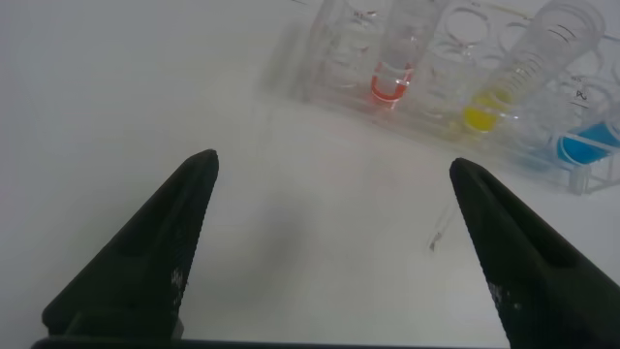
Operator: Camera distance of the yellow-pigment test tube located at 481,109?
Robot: ~8.8 inches
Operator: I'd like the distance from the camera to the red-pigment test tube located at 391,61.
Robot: ~9.5 inches
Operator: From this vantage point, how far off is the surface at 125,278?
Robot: ~2.6 inches
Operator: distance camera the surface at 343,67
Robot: ~11.3 inches
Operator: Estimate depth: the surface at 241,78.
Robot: ~11.3 inches
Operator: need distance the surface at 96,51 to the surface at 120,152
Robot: ~4.4 inches
